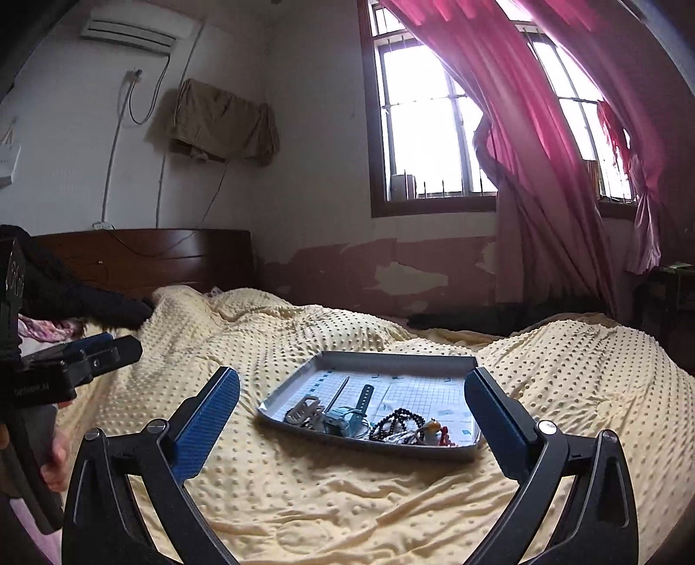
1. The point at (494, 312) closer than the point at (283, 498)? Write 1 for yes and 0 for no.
0
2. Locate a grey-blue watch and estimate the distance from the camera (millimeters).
(354, 411), 371 millimetres
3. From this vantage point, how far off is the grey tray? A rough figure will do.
about 280 millimetres
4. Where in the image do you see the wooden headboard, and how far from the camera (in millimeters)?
(143, 257), 1034 millimetres
